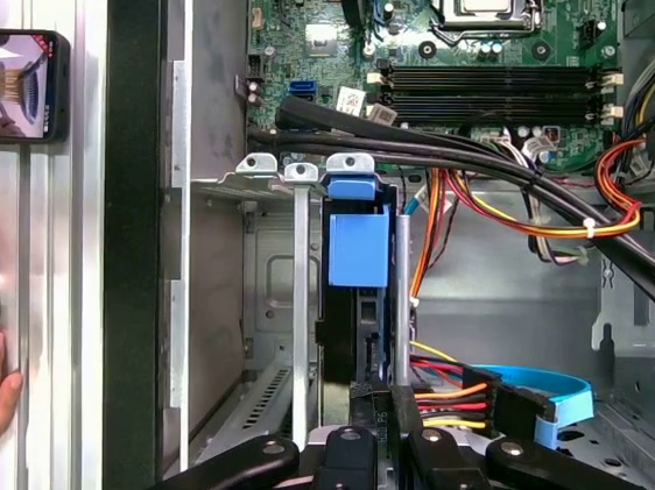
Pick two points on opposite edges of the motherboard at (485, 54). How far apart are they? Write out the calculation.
True size ≈ 24.5 cm
Edges: (248, 54), (618, 54)
Apparent size = 618 − 248 = 370 px
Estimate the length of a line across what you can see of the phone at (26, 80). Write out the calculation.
True size ≈ 7.9 cm
Edges: (26, 30), (26, 142)
Apparent size = 142 − 30 = 112 px
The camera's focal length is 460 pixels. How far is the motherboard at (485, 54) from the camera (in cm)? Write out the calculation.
Distance from the camera = focal length × true size ÷ apparent size = 460 × 24.5 ÷ 370 = 30.5 cm
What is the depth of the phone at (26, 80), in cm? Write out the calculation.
Distance from the camera = focal length × true size ÷ apparent size = 460 × 7.9 ÷ 112 = 32.4 cm
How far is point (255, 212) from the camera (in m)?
0.32
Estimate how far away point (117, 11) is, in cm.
15.4
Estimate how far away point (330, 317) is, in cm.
17.0
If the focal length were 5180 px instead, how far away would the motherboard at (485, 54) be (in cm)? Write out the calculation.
Distance from the camera = focal length × true size ÷ apparent size = 5180 × 24.5 ÷ 370 = 343.0 cm
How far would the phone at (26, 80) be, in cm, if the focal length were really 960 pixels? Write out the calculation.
Distance from the camera = focal length × true size ÷ apparent size = 960 × 7.9 ÷ 112 = 67.7 cm
